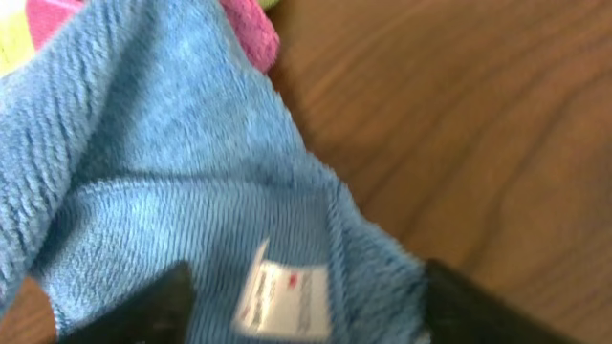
Input: Compute the depth difference, the surface at x=344, y=130 minus the surface at x=174, y=56.
1) 1.3 cm
2) 2.5 cm
Output: 2) 2.5 cm
Input: the depth at the surface at x=523, y=28?
1) 13.5 cm
2) 28.7 cm
Output: 1) 13.5 cm
Input: Find the depth of the surface at x=253, y=316.
1) 5.9 cm
2) 9.0 cm
Output: 2) 9.0 cm
Input: What's the distance between the surface at x=344, y=130 and the surface at x=523, y=28?
1) 4.5 cm
2) 9.0 cm
3) 2.3 cm
4) 1.1 cm
Output: 2) 9.0 cm
Input: Which lies at a shorter distance from the camera: the surface at x=536, y=256 or the surface at x=425, y=141?
1) the surface at x=425, y=141
2) the surface at x=536, y=256
Output: 2) the surface at x=536, y=256
Input: Looking at this photo, what's the depth of the surface at x=462, y=145?
1) 12.4 cm
2) 3.2 cm
3) 24.3 cm
4) 6.3 cm
Output: 1) 12.4 cm
